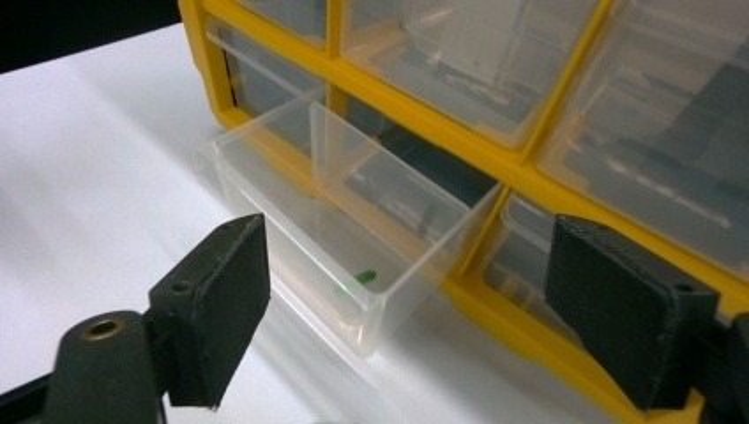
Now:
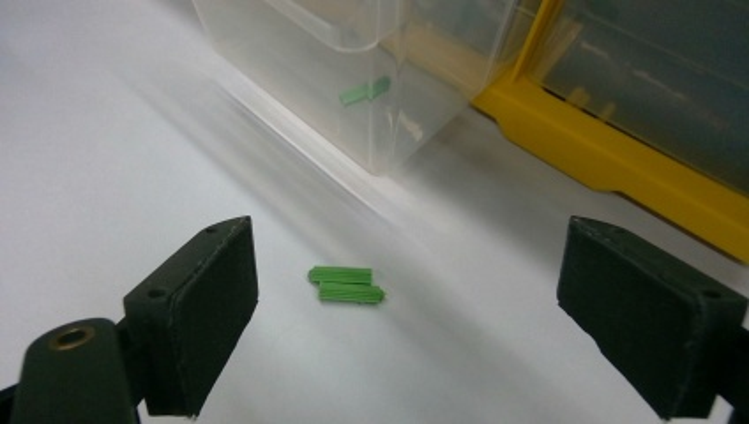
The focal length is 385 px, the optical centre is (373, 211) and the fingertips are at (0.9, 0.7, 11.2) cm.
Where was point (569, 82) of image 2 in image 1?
[500, 280]
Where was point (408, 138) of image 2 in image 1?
[394, 319]
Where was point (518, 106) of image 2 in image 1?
[466, 296]
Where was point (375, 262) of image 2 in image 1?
[357, 419]
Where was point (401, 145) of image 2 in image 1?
[388, 325]
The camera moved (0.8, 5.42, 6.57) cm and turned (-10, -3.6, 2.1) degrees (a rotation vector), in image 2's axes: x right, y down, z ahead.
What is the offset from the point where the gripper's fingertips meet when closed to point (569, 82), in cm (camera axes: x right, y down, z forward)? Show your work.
Same point in image 1: (500, 280)
Lens distortion: small
Without the rotation = (500, 280) rotated by (10, 3.6, -2.1) degrees = (527, 208)
Parallax in y = 208 - 82 = 126 px
Pixels from centre = 208 - 211 = -3 px
Depth = (focal length * move down - pixels from centre * move ahead) / parallax = (385 * 5.42 - (-3) * 6.57) / 126 = (2086.7 - (-19.71)) / 126 = 2106.41 / 126 = 16.7 cm
Right of the camera = (x - centre x) * depth / focal length = (569 - 373) * 16.7 / 385 = 8.5 cm
Down from the camera = (y - centre y) * depth / focal length = (82 - 211) * 16.7 / 385 = -5.6 cm
From the fingertips = (right, down, depth) - fingertips = (8.5, -5.6, 16.7) - (0.9, 0.7, 11.2) = (7.6, -6.3, 5.5) cm
Between the fingers? no
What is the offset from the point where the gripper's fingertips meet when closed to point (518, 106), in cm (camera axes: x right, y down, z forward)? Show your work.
Same point in image 1: (466, 296)
Lens distortion: small
Without the rotation = (466, 296) rotated by (10, 3.6, -2.1) degrees = (492, 224)
Parallax in y = 224 - 106 = 118 px
Pixels from centre = 224 - 211 = 13 px
Depth = (focal length * move down - pixels from centre * move ahead) / parallax = (385 * 5.42 - 13 * 6.57) / 118 = (2086.7 - 85.41) / 118 = 2001.29 / 118 = 17.0 cm
Right of the camera = (x - centre x) * depth / focal length = (518 - 373) * 17.0 / 385 = 6.4 cm
Down from the camera = (y - centre y) * depth / focal length = (106 - 211) * 17.0 / 385 = -4.6 cm
From the fingertips = (right, down, depth) - fingertips = (6.4, -4.6, 17.0) - (0.9, 0.7, 11.2) = (5.5, -5.3, 5.8) cm
Between the fingers? no
